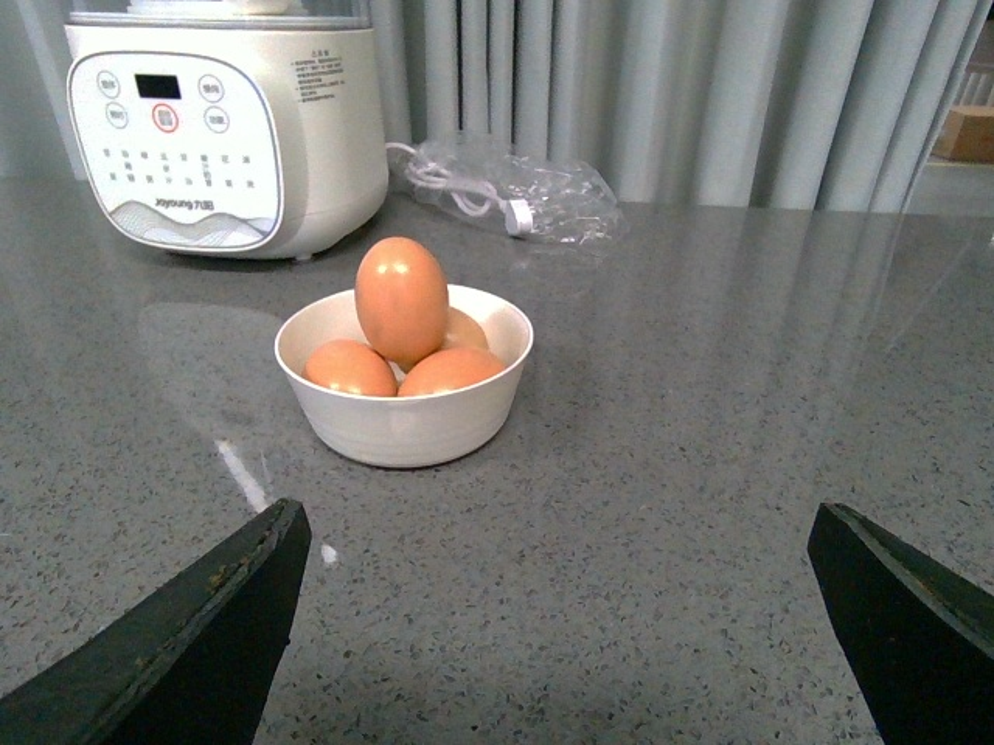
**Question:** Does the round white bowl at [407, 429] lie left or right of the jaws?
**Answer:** left

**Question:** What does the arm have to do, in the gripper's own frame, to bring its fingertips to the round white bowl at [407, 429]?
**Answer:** left 45 millimetres, down 75 millimetres, forward 133 millimetres

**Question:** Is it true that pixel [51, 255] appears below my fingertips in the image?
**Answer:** no

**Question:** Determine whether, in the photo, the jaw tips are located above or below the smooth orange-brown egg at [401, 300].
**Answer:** below

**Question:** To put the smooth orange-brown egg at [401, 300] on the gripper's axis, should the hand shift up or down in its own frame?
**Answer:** down

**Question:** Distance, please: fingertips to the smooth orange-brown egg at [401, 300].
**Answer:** 182 millimetres

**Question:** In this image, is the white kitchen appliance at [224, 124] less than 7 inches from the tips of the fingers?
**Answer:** no

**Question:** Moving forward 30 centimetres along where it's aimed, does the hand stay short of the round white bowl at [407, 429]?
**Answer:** no

